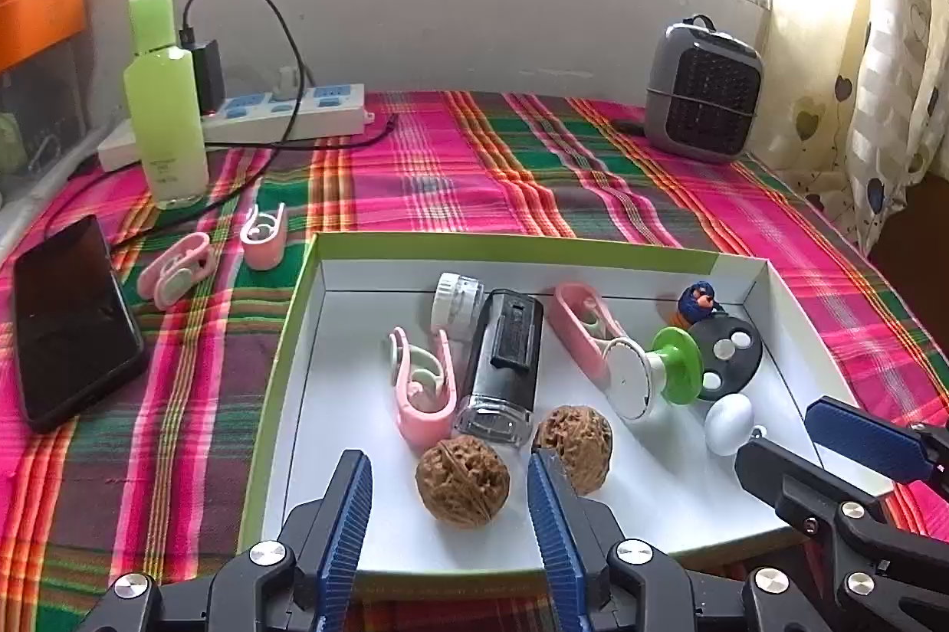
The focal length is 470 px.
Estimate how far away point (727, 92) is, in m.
0.34
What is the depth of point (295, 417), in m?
0.17
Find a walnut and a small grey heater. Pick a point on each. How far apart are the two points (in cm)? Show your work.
Walnut: pixel (462, 479), depth ≈ 13.9 cm
Small grey heater: pixel (705, 90), depth ≈ 34.5 cm
Gap across the image ≈ 36.1 cm
Depth gap = 34.5 - 13.9 = 20.6 cm
Distance = √(gap across the image² + depth gap²) = √(36.1² + 20.6²) = 41.6 cm
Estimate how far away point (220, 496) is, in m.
0.15
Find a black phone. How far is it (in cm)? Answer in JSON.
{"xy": [72, 316], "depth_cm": 19.2}
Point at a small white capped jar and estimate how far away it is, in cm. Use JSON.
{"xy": [458, 297], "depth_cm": 19.3}
